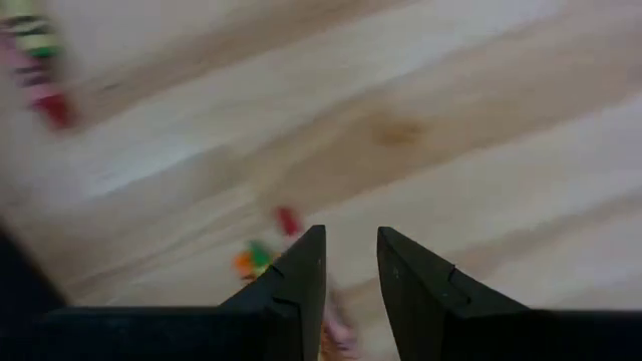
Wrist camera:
The red crayon at (x=43, y=93) lies roughly 13cm from the fingertips.
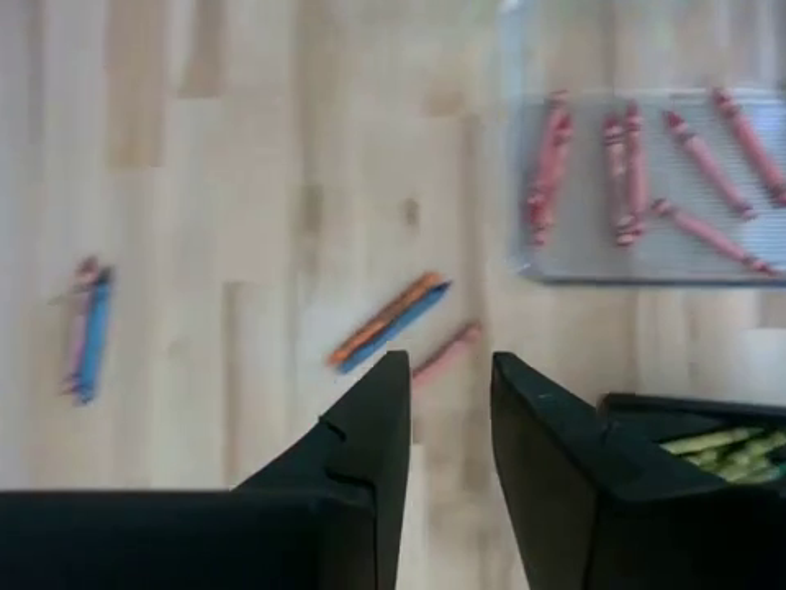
The red crayon at (x=781, y=194) lies roughly 35cm from the fingertips.
